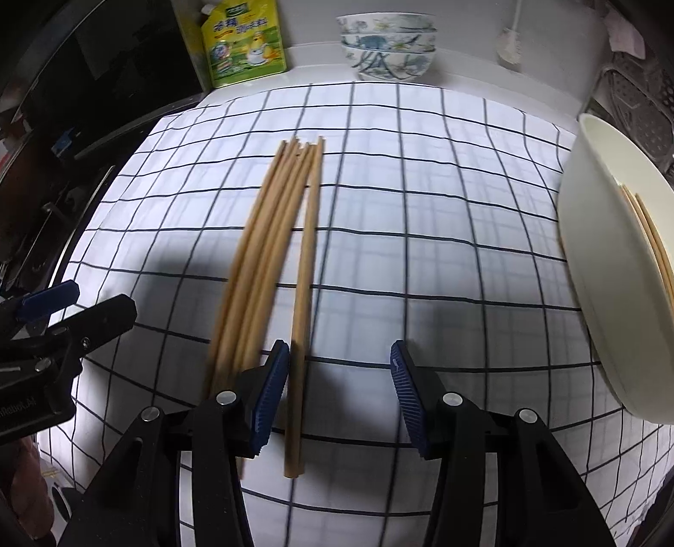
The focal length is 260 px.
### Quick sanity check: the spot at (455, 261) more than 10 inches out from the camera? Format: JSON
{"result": false}

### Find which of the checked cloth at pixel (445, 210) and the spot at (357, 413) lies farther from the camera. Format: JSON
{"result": "checked cloth at pixel (445, 210)"}

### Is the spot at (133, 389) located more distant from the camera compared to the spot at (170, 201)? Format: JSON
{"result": false}

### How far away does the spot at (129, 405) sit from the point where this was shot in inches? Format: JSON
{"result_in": 4.5}

